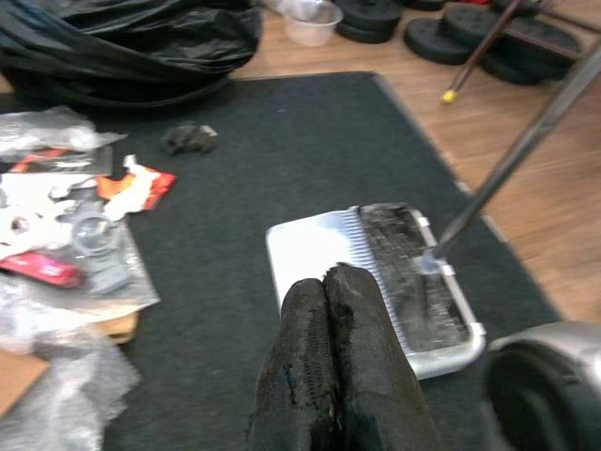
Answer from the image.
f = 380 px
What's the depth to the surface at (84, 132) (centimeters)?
66.6cm
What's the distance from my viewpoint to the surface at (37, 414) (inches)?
15.7in
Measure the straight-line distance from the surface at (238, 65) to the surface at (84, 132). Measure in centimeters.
31.8cm
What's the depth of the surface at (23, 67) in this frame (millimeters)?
593mm
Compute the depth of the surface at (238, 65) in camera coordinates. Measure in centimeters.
76.7cm
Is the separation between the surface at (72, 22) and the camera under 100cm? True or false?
true
